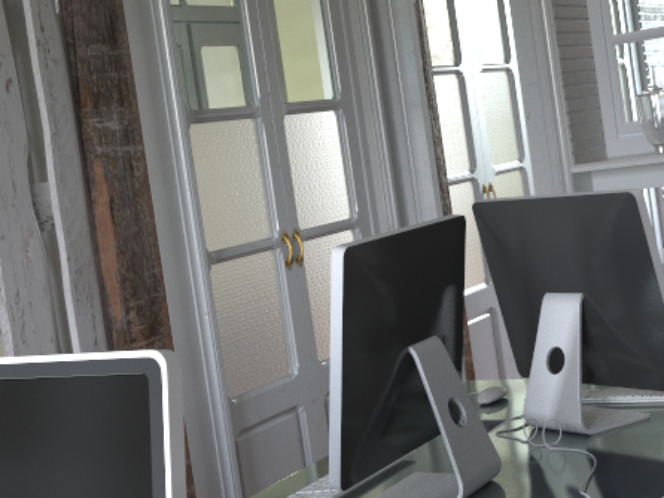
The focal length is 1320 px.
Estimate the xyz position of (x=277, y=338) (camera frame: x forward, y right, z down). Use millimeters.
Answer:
(4073, -168, 275)

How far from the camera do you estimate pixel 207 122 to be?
3850 mm

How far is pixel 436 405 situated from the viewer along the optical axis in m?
2.32

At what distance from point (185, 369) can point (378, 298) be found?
143cm

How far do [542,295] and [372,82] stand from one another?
1.92 m

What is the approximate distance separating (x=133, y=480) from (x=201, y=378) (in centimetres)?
240

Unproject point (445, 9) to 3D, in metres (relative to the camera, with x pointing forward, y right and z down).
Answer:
(5.31, 0.46, -0.97)

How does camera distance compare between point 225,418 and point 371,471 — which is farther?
point 225,418

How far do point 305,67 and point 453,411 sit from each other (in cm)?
202

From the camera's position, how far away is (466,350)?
16.1 feet

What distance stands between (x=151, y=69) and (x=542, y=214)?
129 cm

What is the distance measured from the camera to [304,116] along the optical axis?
4.31 meters

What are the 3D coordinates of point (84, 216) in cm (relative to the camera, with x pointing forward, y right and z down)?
(333, -63, -8)

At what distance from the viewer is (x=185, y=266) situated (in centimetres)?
360

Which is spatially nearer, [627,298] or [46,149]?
[627,298]

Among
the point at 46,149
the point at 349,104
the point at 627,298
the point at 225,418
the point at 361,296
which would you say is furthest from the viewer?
the point at 349,104

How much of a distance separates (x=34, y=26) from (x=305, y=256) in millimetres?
1342

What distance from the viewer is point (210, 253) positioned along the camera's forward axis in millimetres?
3806

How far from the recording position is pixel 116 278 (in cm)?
337

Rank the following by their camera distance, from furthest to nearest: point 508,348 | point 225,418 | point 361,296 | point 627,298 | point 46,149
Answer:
point 508,348 > point 225,418 > point 46,149 > point 627,298 > point 361,296

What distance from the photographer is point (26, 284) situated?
3.14 metres

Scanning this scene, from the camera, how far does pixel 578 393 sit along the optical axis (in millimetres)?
2668

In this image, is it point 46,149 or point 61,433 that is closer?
point 61,433
